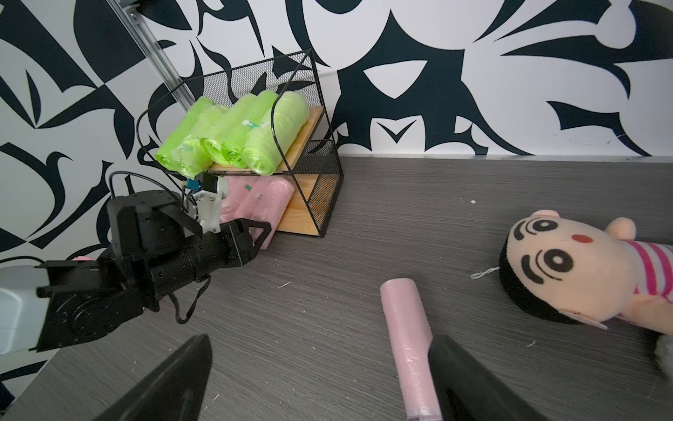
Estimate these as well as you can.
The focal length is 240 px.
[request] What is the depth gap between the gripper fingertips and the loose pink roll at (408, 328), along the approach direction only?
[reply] 13.3 cm
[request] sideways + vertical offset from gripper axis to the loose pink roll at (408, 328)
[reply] right 9.9 cm, down 15.4 cm
